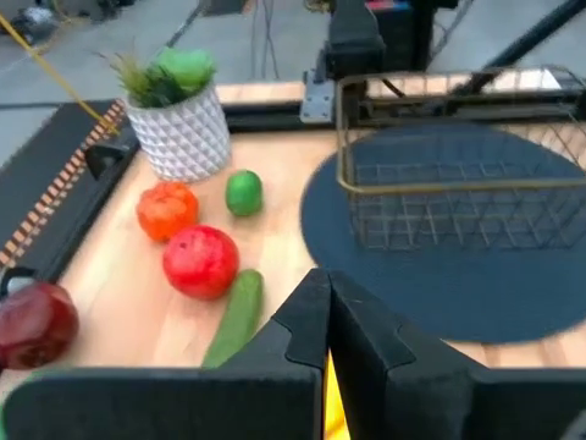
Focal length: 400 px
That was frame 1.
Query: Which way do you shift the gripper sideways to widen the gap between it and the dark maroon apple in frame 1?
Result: Right
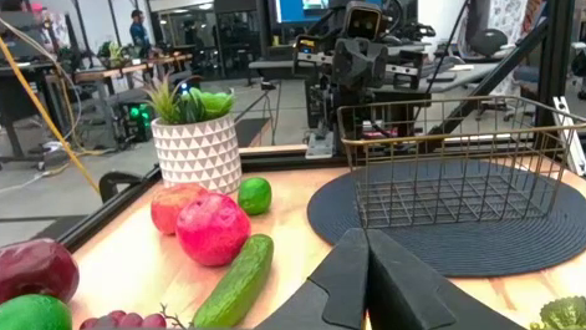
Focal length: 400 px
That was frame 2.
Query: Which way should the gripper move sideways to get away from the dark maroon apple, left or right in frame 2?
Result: Right
